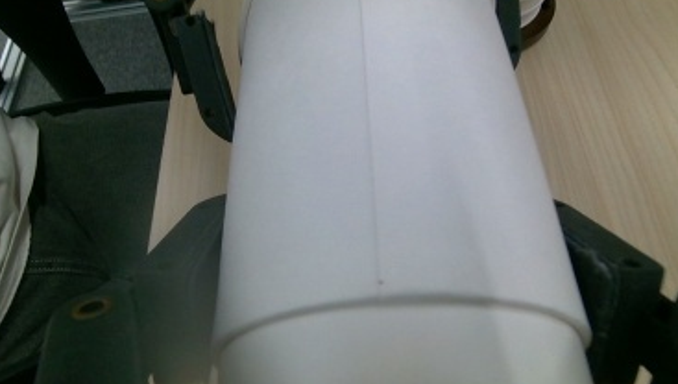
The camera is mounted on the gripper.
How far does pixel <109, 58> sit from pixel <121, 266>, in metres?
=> 1.122 m.
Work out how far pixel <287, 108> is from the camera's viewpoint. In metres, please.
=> 0.072 m.
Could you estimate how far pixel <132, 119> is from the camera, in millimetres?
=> 380 mm.
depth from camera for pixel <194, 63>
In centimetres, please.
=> 12.6 cm.
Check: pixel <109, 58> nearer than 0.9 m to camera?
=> No.
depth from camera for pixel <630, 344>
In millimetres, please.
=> 69 mm.
